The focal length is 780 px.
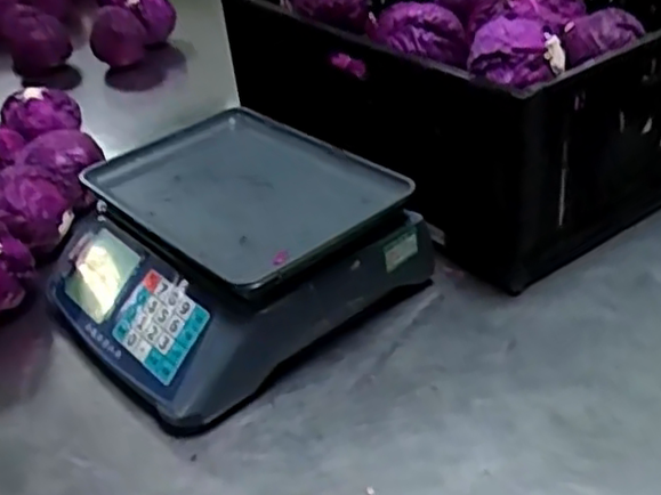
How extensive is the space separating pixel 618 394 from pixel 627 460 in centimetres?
7.7

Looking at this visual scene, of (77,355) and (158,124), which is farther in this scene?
(158,124)

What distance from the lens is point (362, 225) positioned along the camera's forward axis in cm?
78.4

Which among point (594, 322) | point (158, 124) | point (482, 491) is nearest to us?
point (482, 491)

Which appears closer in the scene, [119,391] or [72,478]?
[72,478]

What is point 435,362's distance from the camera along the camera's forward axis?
797 mm

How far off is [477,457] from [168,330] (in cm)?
31.7

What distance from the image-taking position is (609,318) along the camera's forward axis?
2.683 feet

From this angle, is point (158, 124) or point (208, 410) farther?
point (158, 124)

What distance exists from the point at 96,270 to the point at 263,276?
0.775 ft

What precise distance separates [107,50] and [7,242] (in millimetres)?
648

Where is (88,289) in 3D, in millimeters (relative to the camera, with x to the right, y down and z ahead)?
(-268, 46, 865)

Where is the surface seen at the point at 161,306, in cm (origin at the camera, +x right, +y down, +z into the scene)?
(-17.0, 5.9, 78.7)

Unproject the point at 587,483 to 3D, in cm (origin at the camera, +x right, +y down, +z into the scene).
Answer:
(21.9, 20.1, 66.5)

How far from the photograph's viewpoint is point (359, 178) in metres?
0.844

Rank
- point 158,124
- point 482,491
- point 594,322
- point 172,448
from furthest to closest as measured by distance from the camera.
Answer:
point 158,124 → point 594,322 → point 172,448 → point 482,491

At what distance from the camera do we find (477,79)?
0.815m

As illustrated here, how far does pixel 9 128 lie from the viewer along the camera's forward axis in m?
1.135

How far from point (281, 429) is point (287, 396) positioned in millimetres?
48

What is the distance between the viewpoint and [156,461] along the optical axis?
0.721m

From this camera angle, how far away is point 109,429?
75.3 centimetres

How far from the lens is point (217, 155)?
92.3 cm

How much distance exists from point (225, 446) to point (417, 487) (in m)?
0.185
